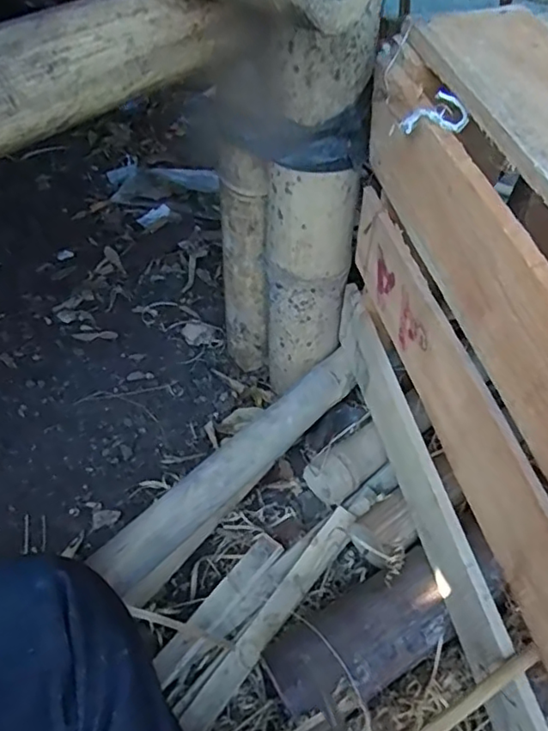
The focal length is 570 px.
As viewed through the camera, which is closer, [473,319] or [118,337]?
[473,319]

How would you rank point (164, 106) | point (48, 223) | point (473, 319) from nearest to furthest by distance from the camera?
point (473, 319), point (48, 223), point (164, 106)

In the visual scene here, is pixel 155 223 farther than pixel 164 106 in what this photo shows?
No

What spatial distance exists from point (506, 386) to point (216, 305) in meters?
0.576

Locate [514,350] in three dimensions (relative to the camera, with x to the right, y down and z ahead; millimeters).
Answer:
(127, -8, 301)

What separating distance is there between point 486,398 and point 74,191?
36.21 inches

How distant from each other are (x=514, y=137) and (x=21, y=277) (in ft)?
2.569

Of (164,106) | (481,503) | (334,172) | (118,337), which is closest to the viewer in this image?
(481,503)

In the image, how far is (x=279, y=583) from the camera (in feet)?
1.840

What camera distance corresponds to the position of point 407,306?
17.72 inches

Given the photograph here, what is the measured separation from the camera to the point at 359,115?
1.429 feet

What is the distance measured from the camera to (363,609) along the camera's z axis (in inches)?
19.17

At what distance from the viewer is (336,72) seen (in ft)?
1.362

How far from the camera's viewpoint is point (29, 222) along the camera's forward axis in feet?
3.197

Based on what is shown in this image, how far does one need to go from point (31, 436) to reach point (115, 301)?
0.255 m

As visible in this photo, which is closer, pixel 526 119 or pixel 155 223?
pixel 526 119

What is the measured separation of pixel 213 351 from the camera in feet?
2.520

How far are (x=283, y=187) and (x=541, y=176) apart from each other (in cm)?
26.6

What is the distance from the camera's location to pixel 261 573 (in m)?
0.565

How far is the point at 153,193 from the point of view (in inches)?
41.12

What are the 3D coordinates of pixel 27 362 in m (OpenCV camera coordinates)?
(-0.330, -0.004, 0.758)

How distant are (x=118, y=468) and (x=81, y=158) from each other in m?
0.726

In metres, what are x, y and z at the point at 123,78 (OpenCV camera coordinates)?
(-0.100, -0.190, 0.379)
